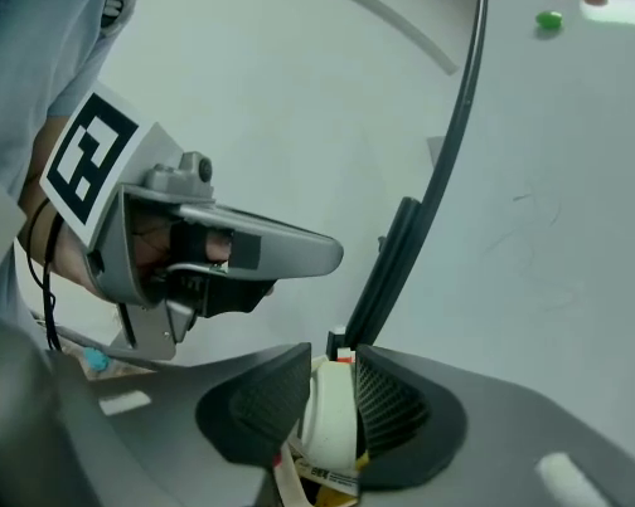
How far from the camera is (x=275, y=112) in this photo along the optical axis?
0.610 meters

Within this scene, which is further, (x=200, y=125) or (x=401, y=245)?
(x=200, y=125)

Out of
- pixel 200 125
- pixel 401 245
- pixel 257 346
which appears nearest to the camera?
pixel 401 245

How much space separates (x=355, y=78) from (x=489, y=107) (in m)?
0.791

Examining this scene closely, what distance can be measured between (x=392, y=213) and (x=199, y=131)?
868 millimetres

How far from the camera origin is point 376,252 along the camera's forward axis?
2.931 ft

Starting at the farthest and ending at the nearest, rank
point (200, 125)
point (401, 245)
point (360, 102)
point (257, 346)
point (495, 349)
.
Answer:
point (257, 346)
point (360, 102)
point (200, 125)
point (401, 245)
point (495, 349)

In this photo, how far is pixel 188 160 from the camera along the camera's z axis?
11.7 centimetres

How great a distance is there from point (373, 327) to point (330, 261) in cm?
10.4

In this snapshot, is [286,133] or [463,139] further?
[286,133]

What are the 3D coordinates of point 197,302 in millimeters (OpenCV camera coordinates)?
(-92, 37, 133)

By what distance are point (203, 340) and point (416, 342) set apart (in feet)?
3.202

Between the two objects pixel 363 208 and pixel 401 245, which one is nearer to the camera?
pixel 401 245

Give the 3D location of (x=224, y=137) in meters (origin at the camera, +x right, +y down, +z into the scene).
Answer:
(-0.340, -0.411, 0.599)

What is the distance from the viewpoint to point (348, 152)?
0.717 metres

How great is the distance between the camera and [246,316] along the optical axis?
0.830 meters

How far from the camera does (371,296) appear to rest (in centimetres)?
19.0

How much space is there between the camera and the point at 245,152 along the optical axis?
634 millimetres

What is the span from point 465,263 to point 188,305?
0.663ft

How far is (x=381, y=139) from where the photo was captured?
726 mm

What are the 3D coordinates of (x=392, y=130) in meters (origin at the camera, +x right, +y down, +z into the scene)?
(0.323, -0.558, 0.723)

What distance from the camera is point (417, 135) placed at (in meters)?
0.755

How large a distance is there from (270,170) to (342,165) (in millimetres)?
284
